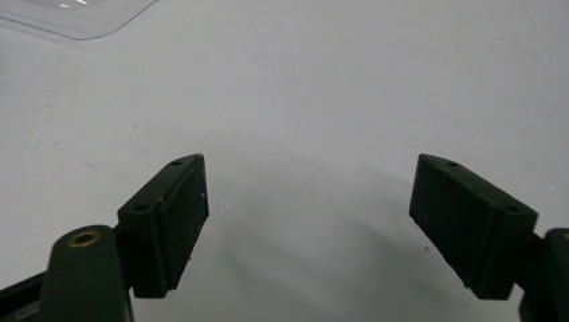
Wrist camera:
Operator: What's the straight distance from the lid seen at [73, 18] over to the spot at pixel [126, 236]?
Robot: roughly 224 millimeters
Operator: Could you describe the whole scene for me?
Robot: Two black gripper fingers reach in from the lower left and lower right over a mostly bare, pale surface. Part of a clear plastic object with a rounded corner shows at the top left. The surface has a few small dark specks and a soft shadow between the fingers.
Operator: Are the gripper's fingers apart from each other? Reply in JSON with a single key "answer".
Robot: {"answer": "yes"}
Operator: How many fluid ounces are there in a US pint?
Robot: There are 16 US fluid ounces in a US pint.
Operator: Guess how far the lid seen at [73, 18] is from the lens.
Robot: roughly 210 millimeters
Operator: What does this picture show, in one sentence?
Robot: It shows a close view of an open black gripper above a plain whitish surface, with the edge of a clear plastic item in the upper left corner.
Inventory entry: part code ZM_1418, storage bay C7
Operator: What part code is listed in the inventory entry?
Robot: Part code ZM_1418
